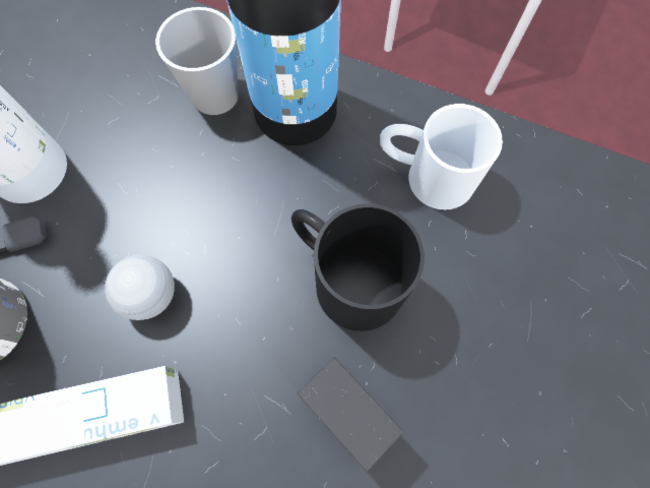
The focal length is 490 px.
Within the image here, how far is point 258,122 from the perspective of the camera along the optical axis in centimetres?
50.0

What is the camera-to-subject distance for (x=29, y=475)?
0.403 metres

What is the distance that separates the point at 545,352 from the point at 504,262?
8.8cm

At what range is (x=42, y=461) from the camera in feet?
1.334

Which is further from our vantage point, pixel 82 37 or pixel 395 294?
pixel 82 37

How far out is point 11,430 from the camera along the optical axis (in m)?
0.379

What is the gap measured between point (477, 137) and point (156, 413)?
0.366m

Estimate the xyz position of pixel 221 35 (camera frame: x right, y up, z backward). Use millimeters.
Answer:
(-101, 204, -475)

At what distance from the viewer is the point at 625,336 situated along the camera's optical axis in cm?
44.0

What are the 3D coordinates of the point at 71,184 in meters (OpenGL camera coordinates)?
(-0.255, 0.060, -0.490)

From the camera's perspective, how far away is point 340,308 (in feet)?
1.227

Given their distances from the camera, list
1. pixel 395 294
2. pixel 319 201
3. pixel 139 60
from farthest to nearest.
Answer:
pixel 139 60 > pixel 319 201 > pixel 395 294

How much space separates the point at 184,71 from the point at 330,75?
132 millimetres

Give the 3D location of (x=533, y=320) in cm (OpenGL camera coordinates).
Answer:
(19.1, -7.0, -44.5)

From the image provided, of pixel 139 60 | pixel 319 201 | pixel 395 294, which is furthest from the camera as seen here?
pixel 139 60

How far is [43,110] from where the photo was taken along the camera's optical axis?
519mm

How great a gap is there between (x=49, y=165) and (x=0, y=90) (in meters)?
0.084

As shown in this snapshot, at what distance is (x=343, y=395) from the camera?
0.365 m

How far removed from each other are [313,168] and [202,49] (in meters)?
0.166

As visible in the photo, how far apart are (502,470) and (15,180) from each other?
49.7 centimetres

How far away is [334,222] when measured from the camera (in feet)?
1.241
